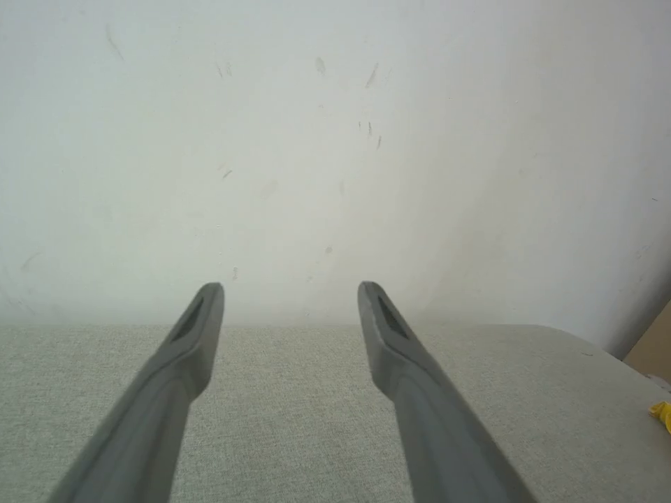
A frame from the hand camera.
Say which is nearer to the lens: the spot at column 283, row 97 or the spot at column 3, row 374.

spot at column 3, row 374

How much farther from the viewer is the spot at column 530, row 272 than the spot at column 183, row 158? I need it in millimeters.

324

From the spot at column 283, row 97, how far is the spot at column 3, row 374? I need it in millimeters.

346

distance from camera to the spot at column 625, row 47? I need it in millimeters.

525

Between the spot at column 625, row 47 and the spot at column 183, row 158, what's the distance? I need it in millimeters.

658

